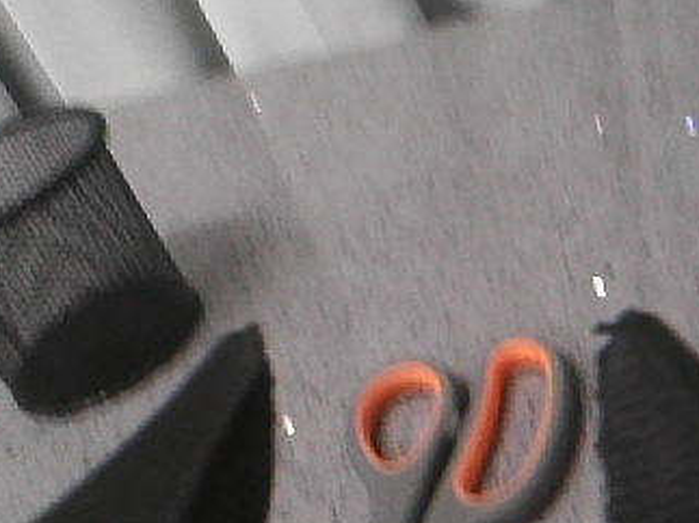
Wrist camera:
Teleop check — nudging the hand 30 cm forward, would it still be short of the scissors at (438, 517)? Nope
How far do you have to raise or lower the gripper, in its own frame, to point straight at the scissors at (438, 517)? 14.6 cm down
